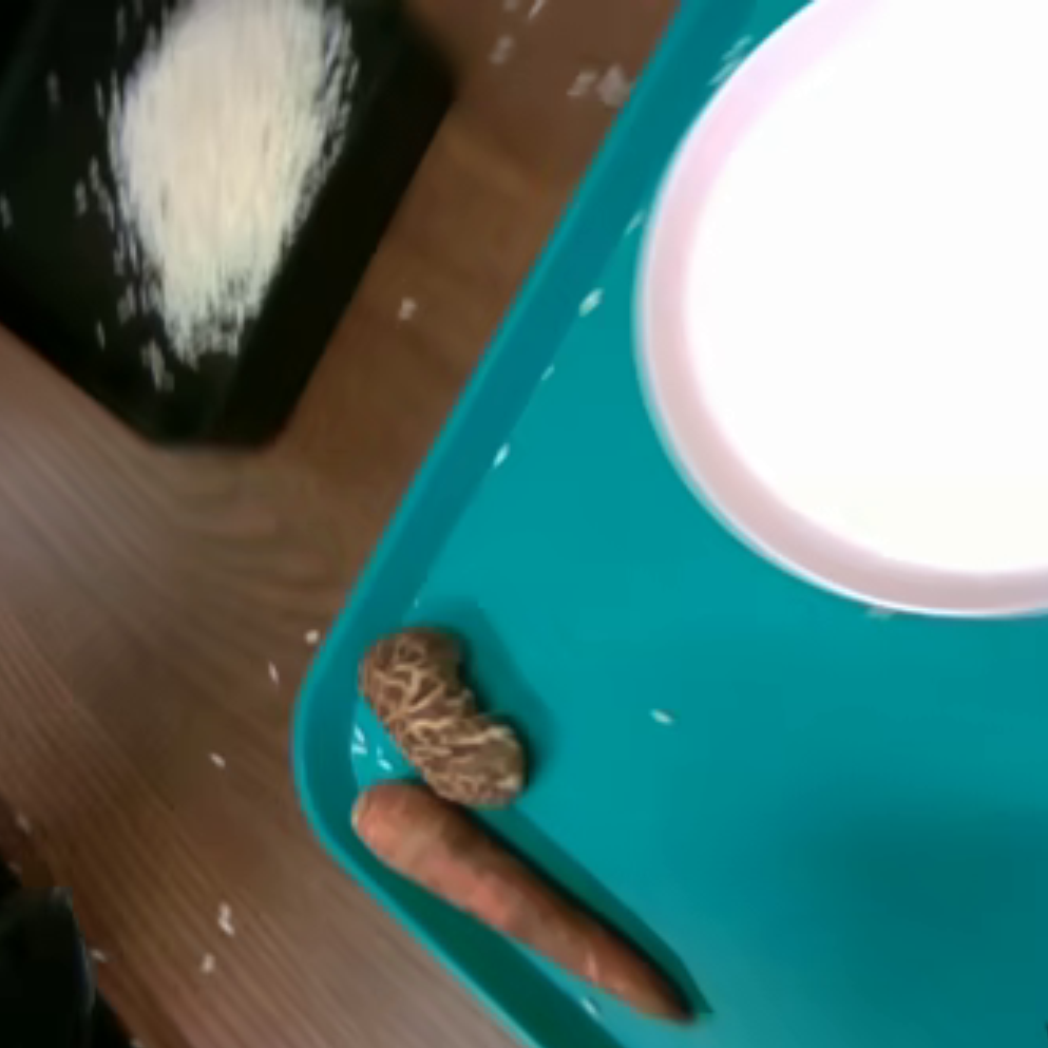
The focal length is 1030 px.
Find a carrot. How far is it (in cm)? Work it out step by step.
Pixel: (429, 840)
Edges: (362, 798), (685, 1004)
Size in pixels = sqrt((685 - 362)^2 + (1004 - 798)^2) = 383 px
Real size ≈ 12.0 cm
Depth = focal length * real size / size in pixels = 1030 * 12.0 / 383 = 32.3 cm
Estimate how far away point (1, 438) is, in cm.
48.2
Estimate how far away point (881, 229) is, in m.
0.298
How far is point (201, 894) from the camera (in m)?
0.401
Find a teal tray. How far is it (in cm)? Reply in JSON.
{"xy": [913, 774], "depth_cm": 28.6}
